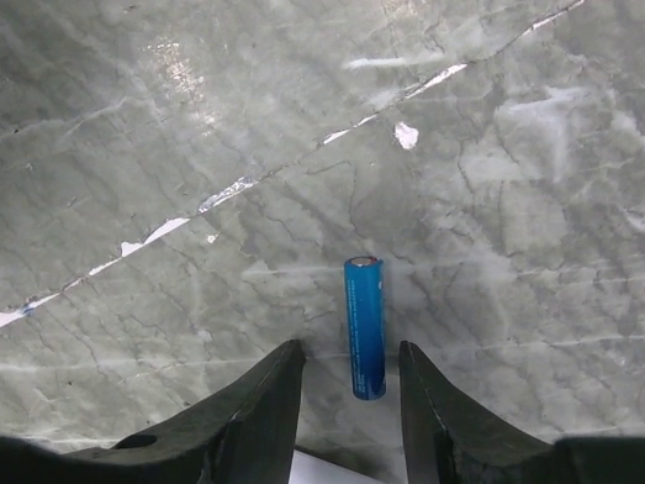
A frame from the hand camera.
Input: the thin blue battery located at x=363, y=271 broader than 30 millimetres
True or false?
Output: false
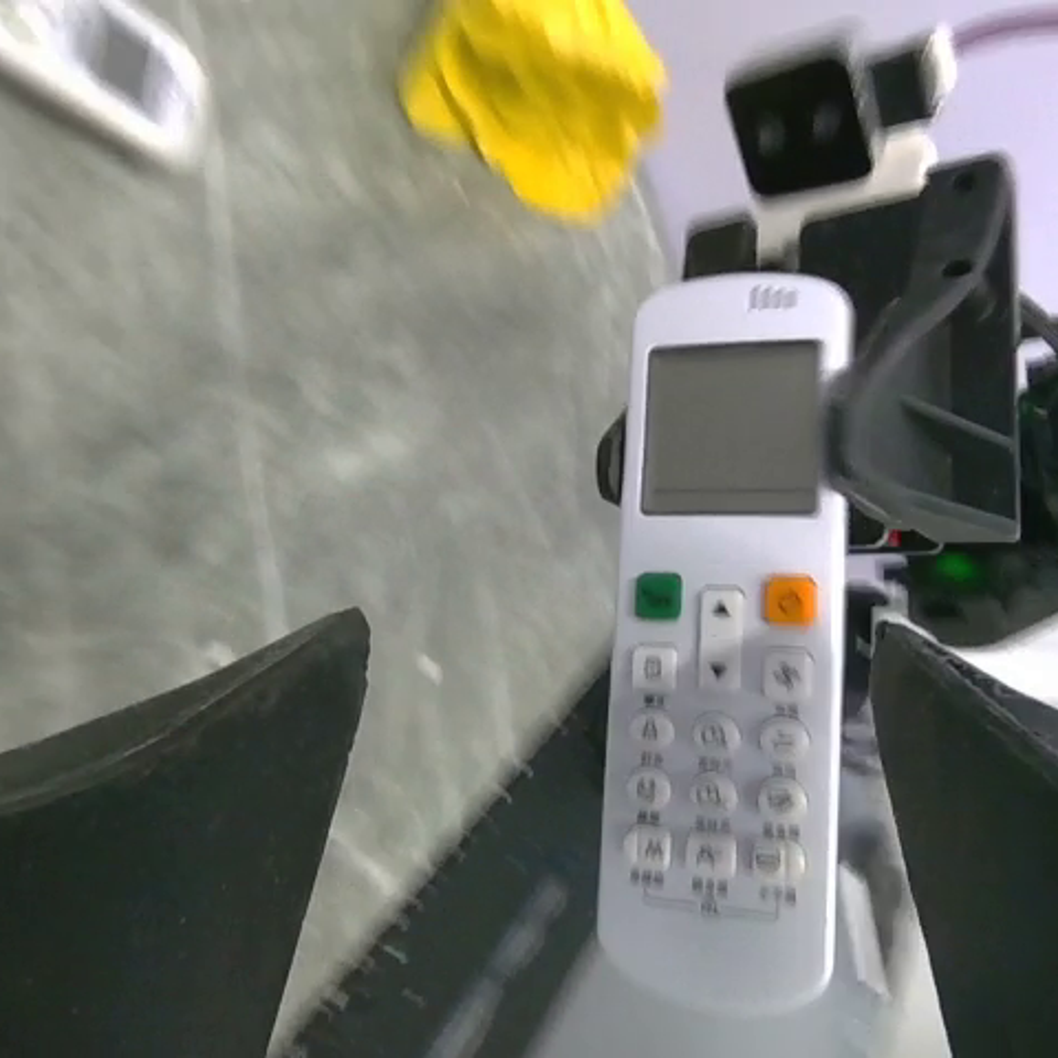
Input: the slim white remote control located at x=715, y=913 broader than 30 millimetres
True or false?
Output: true
